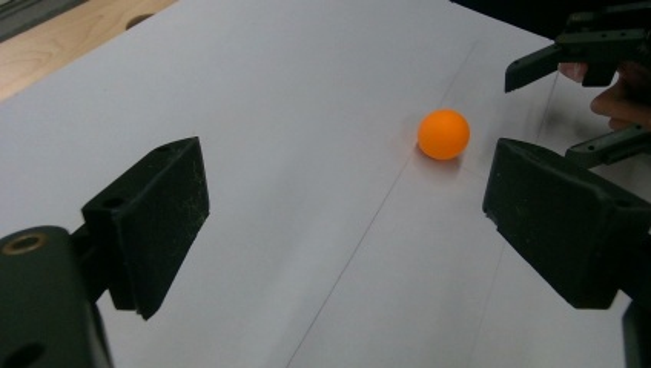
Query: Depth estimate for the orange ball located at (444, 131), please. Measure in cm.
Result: 25.4
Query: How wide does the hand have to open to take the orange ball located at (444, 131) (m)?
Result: 0.038
